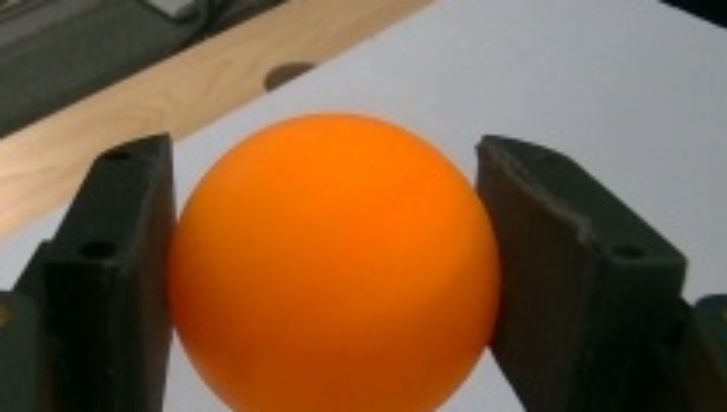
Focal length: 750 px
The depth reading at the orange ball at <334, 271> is 9.1 centimetres.
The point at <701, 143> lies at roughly 48.1 centimetres from the camera.
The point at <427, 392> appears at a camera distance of 9.8 centimetres.
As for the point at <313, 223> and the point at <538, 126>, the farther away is the point at <538, 126>.
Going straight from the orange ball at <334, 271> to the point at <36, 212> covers 38.2 centimetres.
